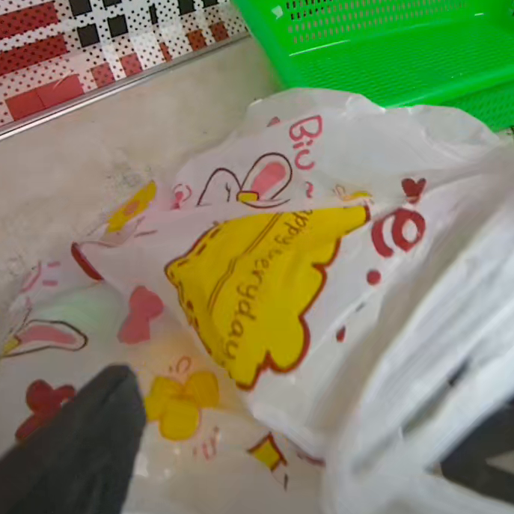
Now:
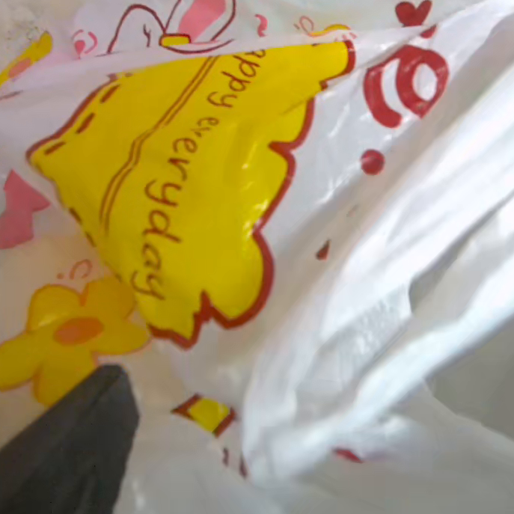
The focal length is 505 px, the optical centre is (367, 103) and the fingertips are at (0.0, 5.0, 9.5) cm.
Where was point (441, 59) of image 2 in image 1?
[421, 217]
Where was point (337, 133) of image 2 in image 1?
[353, 258]
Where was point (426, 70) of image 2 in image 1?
[410, 223]
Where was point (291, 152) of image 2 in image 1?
[325, 269]
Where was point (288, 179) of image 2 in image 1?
[322, 285]
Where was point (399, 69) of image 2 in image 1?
[394, 221]
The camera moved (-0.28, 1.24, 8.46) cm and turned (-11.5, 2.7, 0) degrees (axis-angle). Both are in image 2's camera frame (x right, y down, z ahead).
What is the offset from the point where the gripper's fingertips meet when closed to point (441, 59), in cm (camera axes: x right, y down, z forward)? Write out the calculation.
Match in image 1: (421, 217)
Lens distortion: small, but non-square pixels can throw off triangulation
Depth by eye: about 11.9 cm
Right of the camera = (x - centre x) * depth / focal length = (441 - 367) * 11.9 / 505 = 1.7 cm
Down from the camera = (y - centre y) * depth / focal length = (59 - 103) * 11.9 / 505 = -1.0 cm
From the fingertips = (right, down, depth) - fingertips = (1.7, -1.0, 11.9) - (0.0, 5.0, 9.5) = (1.7, -6.0, 2.4) cm
Between the fingers? no
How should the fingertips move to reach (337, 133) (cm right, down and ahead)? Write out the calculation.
Match in image 1: (353, 258)
Lens distortion: small, but non-square pixels can throw off triangulation
Depth by eye: about 11.5 cm
Right of the camera = (x - centre x) * depth / focal length = (337 - 367) * 11.5 / 505 = -0.7 cm
Down from the camera = (y - centre y) * depth / focal length = (133 - 103) * 11.5 / 505 = 0.7 cm
From the fingertips = (right, down, depth) - fingertips = (-0.7, 0.7, 11.5) - (0.0, 5.0, 9.5) = (-0.7, -4.3, 2.0) cm
Between the fingers? no
